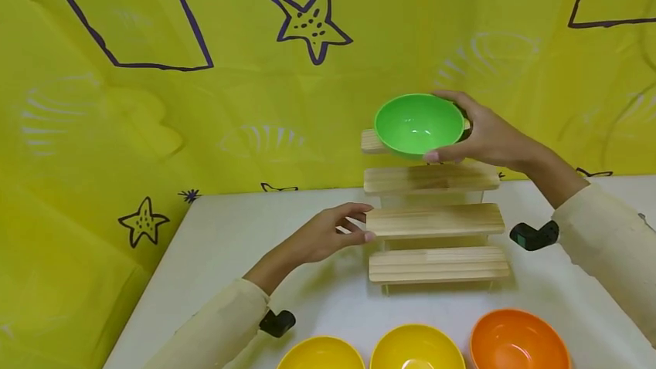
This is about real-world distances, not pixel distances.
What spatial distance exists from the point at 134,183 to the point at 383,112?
1.572 ft

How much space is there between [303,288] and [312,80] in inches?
14.16

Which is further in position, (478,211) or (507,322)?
(478,211)

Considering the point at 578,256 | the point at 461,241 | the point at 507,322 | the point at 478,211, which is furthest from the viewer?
the point at 461,241

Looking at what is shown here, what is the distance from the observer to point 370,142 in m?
0.548

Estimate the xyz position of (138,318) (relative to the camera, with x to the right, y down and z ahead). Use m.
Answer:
(-0.292, 0.231, 0.617)

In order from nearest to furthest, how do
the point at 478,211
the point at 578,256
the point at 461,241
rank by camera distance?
the point at 578,256
the point at 478,211
the point at 461,241

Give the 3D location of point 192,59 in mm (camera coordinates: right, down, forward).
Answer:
(-182, -188, 515)

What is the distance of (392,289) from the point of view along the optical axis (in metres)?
0.559

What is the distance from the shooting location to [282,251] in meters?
0.485

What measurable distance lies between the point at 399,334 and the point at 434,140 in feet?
0.908

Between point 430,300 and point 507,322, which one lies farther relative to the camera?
point 430,300

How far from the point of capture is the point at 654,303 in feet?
0.961

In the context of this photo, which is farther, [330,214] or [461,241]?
[461,241]

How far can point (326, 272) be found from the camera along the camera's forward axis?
61.6 centimetres

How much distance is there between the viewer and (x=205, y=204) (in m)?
0.781

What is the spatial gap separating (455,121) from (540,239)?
0.627 ft

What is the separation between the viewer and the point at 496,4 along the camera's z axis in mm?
423

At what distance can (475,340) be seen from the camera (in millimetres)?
453

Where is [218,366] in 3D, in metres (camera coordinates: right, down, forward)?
(-0.115, 0.217, 0.417)

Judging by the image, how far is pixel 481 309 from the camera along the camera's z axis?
0.506 metres

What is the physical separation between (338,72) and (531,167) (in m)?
0.295

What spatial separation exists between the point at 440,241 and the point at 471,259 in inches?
5.11
